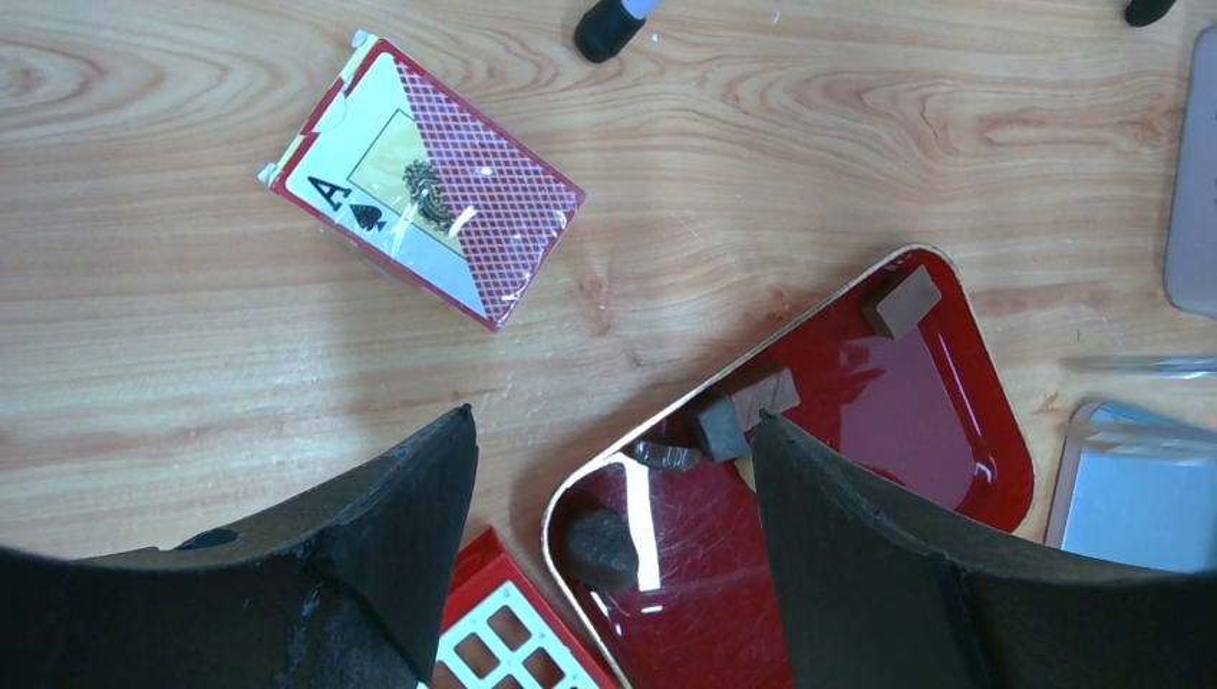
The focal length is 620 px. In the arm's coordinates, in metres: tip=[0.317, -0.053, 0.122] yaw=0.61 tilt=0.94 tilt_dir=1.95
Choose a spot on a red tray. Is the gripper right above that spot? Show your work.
Red tray: pixel (906, 405)
Where the gripper would land: (529, 394)
Gap right in the picture ≈ 0.195 m
Gap up in the picture ≈ -0.006 m
Picture right, in the arm's axes = (cos(yaw), sin(yaw)) = (cos(0.61), sin(0.61)) = (0.820, 0.573)
Picture up, in the arm's axes = (-sin(yaw), cos(yaw)) = (-0.573, 0.820)
Move = gap right × picture right + gap up × picture up = 0.195 × (0.820, 0.573) + (-0.006) × (-0.573, 0.820) = (0.163, 0.107) m
Goal = tip + move = (0.317, -0.053) + (0.163, 0.107) = (0.480, 0.054) m
Distance to move = √(0.163² + 0.107²) = 0.195 m
Lined up (within 0.02 m)? 0.195 ≥ 0.02, so no
